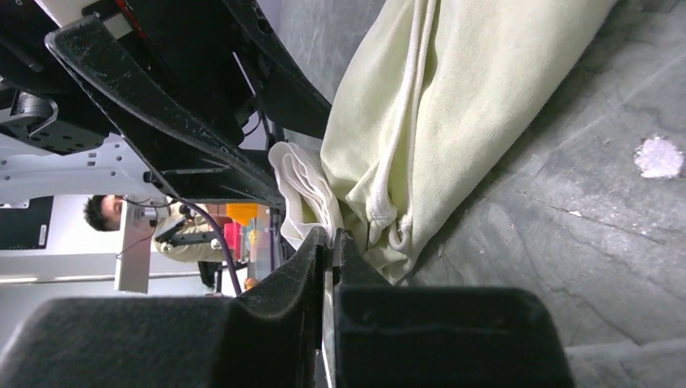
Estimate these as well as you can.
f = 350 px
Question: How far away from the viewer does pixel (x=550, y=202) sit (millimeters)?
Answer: around 78 millimeters

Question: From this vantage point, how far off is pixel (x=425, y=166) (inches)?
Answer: around 4.1 inches

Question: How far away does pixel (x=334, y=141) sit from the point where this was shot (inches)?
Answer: around 6.0 inches

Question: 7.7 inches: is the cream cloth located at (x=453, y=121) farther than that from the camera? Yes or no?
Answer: no

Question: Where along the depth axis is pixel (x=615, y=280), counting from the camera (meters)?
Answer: around 0.064 meters

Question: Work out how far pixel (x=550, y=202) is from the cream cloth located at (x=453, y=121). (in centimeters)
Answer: around 3.2 centimeters

